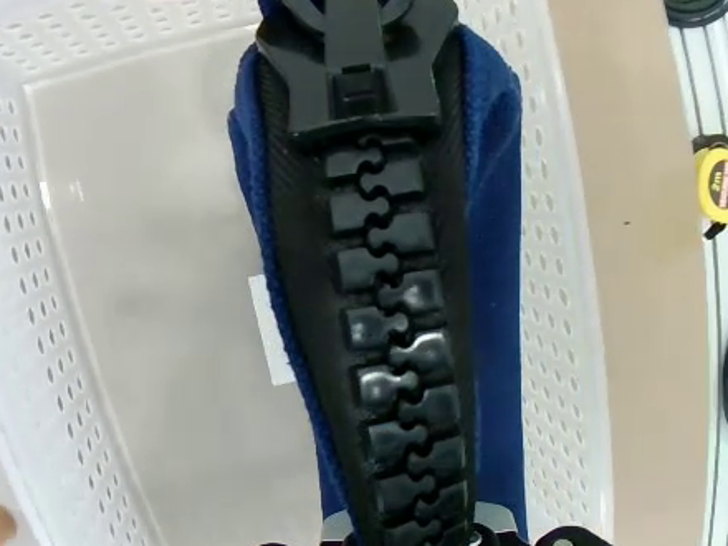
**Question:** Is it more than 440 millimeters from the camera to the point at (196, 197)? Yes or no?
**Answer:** No.

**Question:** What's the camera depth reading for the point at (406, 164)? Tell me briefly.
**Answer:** Its depth is about 76 millimeters.

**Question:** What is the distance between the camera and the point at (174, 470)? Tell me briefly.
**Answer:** Roughly 256 millimeters.

